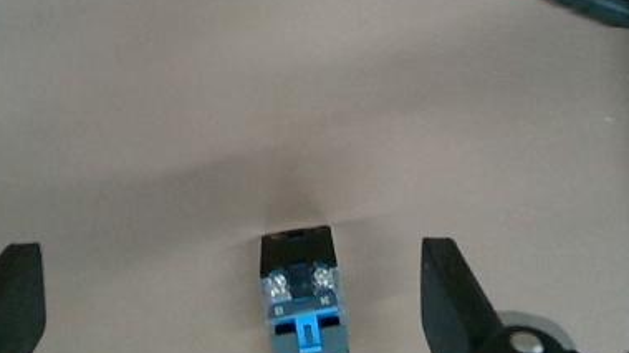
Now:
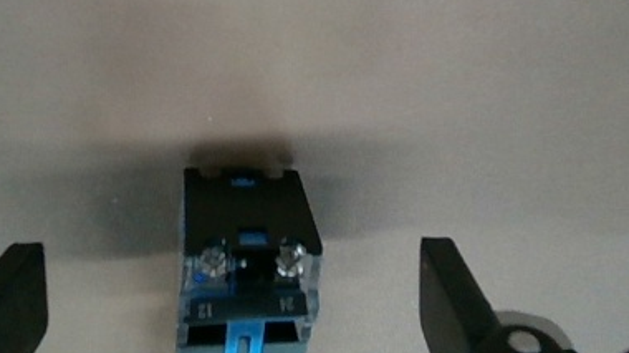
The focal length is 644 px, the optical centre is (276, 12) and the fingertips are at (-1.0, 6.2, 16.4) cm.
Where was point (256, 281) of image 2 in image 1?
[301, 286]
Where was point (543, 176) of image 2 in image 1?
[502, 200]
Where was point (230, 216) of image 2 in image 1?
[286, 255]
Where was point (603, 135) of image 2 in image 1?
[532, 164]
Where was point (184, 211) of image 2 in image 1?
[260, 257]
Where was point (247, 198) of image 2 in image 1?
[297, 244]
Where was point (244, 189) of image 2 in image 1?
[297, 240]
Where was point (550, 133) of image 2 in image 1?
[494, 169]
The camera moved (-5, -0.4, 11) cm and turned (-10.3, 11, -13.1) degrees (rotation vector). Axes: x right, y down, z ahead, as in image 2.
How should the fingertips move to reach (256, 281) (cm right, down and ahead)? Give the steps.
In image 1: (301, 286)
Lens distortion: small
Without the rotation = (301, 286) rotated by (10.3, -11, 13.1) degrees = (131, 147)
Parallax in y = 147 - 281 = -134 px
Pixels from centre = 147 - 12 = 135 px
Depth = (focal length * move down - pixels from centre * move ahead) / parallax = (644 * (-0.4) - 135 * 11) / (-134) = (-257.6 - 1485) / (-134) = -1742.6 / (-134) = 13.0 cm
Right of the camera = (x - centre x) * depth / focal length = (256 - 276) * 13.0 / 644 = -0.4 cm
Down from the camera = (y - centre y) * depth / focal length = (281 - 12) * 13.0 / 644 = 5.4 cm
Offset = (right, down, depth) - fingertips = (-0.4, 5.4, 13.0) - (-1.0, 6.2, 16.4) = (0.6, -0.8, -3.4) cm
Between the fingers? maybe
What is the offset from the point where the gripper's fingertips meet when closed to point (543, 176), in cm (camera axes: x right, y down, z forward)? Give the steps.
In image 1: (502, 200)
Lens distortion: small
Without the rotation = (502, 200) rotated by (10.3, -11, 13.1) degrees = (334, 104)
Parallax in x = 334 - 543 = -209 px
Pixels from centre = 334 - 276 = 58 px
Depth = (focal length * move right - pixels from centre * move ahead) / parallax = (644 * (-5) - 58 * 11) / (-209) = (-3220 - 638) / (-209) = -3858 / (-209) = 18.5 cm
Right of the camera = (x - centre x) * depth / focal length = (543 - 276) * 18.5 / 644 = 7.7 cm
Down from the camera = (y - centre y) * depth / focal length = (176 - 12) * 18.5 / 644 = 4.7 cm
Offset = (right, down, depth) - fingertips = (7.7, 4.7, 18.5) - (-1.0, 6.2, 16.4) = (8.7, -1.5, 2.1) cm
Between the fingers? no
